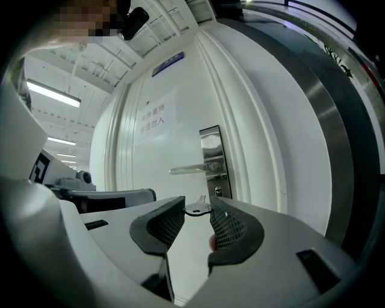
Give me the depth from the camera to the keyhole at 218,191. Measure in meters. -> 0.246 m
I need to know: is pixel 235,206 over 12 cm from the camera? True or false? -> False
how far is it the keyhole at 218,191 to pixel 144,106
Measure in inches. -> 24.5 in
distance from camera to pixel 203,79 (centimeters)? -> 33.9 cm
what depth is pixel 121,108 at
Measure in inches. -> 26.5 in
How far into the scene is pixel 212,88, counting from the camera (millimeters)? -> 313 mm
